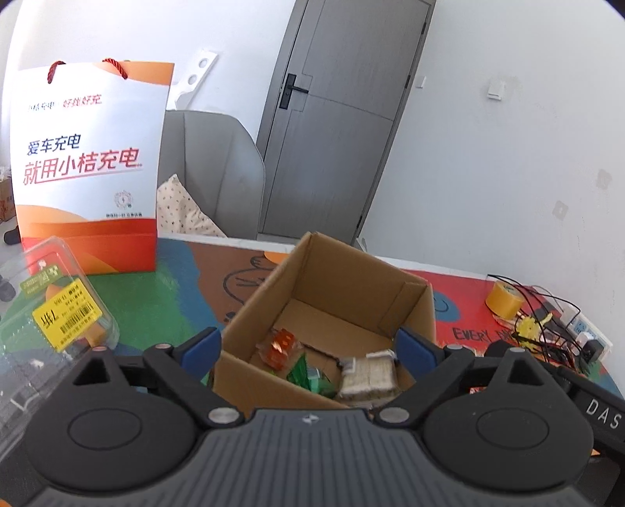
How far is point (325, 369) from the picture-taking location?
0.29 metres

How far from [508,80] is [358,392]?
1.33m

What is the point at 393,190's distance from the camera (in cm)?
175.0

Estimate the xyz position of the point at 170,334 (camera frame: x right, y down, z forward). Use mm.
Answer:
(-148, 78, 279)

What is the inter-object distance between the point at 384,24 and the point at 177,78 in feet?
4.34

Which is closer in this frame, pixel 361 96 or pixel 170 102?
pixel 170 102

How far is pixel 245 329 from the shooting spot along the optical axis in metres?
0.21

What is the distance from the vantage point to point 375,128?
174.2 cm

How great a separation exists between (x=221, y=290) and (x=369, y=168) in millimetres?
1755

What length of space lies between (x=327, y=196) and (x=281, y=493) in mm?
1995

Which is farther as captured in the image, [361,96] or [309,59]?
[361,96]

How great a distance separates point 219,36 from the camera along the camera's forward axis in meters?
1.25

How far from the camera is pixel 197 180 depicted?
0.79 metres

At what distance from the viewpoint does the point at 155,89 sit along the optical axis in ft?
0.76

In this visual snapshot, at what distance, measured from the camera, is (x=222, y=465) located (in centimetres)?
4.3

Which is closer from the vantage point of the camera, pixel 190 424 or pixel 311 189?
pixel 190 424

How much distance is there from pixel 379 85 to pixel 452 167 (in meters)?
0.81

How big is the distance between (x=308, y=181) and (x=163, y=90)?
168.9cm

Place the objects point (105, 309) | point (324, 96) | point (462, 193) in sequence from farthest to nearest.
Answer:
point (324, 96), point (462, 193), point (105, 309)

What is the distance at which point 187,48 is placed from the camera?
4.069ft

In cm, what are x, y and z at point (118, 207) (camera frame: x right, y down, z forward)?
(-22.3, -6.3, 28.3)

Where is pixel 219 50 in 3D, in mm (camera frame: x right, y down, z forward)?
(-520, -1223, 1300)

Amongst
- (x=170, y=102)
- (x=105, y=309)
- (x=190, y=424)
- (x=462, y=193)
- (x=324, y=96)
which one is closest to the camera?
(x=190, y=424)
